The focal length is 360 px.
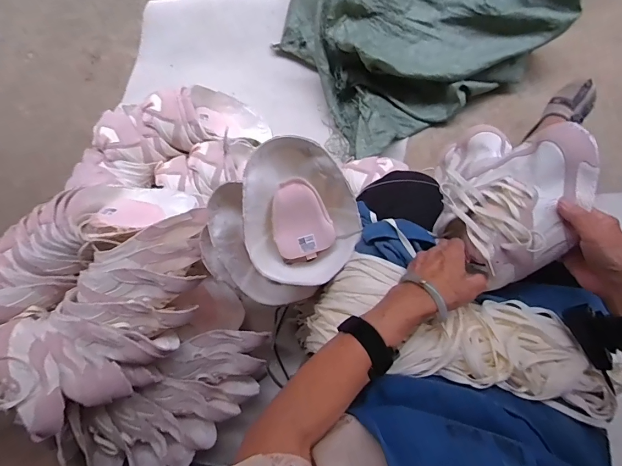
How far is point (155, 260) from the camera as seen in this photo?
630mm

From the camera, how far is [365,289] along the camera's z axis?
470 mm

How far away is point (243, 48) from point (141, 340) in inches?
32.52

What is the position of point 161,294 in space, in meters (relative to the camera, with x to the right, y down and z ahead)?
(-0.244, 0.102, 0.620)

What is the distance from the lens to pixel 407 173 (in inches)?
22.25

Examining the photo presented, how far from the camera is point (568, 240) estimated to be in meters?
0.408

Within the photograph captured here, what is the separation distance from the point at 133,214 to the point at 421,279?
1.921ft

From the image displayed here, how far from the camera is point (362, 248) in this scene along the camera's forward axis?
517mm

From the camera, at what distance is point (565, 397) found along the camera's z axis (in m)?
0.420

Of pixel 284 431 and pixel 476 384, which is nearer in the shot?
pixel 284 431

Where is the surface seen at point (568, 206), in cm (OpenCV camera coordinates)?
(29.1, -2.9, 39.4)

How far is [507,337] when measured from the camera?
43.8 centimetres

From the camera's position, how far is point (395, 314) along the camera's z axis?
1.218 feet

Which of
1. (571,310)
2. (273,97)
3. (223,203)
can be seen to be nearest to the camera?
(571,310)

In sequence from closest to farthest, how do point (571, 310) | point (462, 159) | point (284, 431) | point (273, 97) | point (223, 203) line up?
point (284, 431)
point (571, 310)
point (223, 203)
point (462, 159)
point (273, 97)

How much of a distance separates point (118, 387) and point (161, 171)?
0.445 meters

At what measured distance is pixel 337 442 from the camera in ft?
1.070

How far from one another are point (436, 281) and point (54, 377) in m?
0.604

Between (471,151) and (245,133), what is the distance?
22.91 inches

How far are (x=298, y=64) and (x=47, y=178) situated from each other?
0.750 metres

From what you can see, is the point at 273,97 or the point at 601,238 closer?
the point at 601,238

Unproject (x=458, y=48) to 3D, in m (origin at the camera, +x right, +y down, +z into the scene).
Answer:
(0.371, -0.462, 0.892)

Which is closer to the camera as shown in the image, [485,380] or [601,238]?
[601,238]
